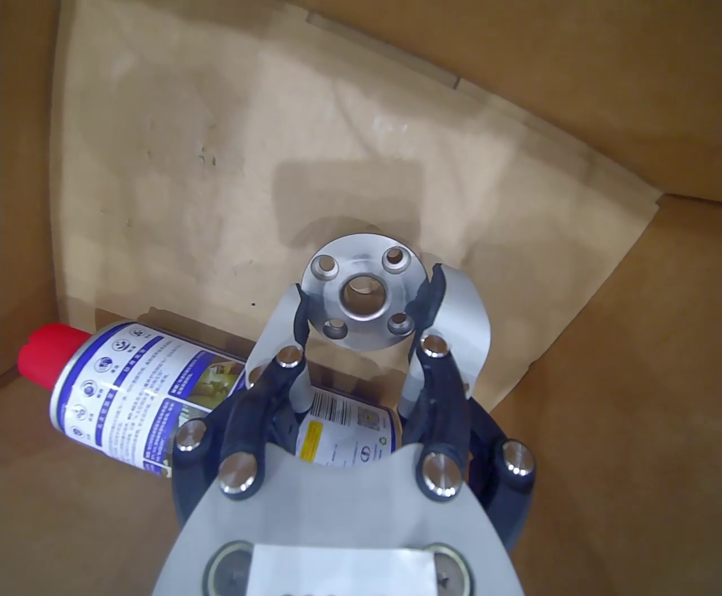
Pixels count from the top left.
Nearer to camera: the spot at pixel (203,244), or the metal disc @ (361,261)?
metal disc @ (361,261)
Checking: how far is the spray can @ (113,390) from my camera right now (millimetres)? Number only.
110
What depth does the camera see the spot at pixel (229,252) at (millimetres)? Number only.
141
